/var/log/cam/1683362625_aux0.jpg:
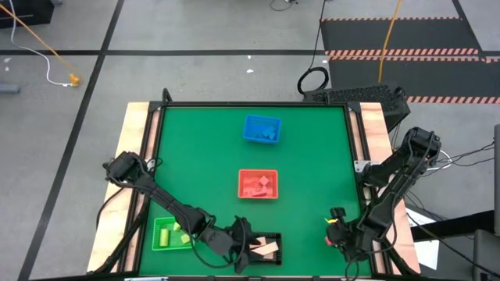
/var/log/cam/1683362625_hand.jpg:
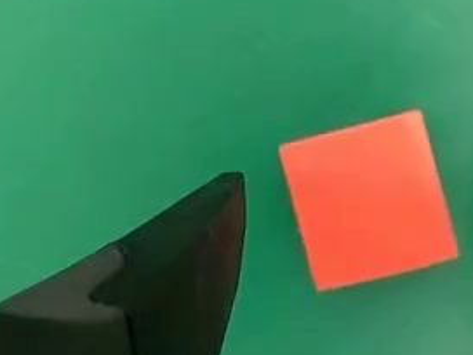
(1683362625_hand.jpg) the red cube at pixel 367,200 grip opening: 0.030 m.
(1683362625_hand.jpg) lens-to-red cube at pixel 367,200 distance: 0.113 m.
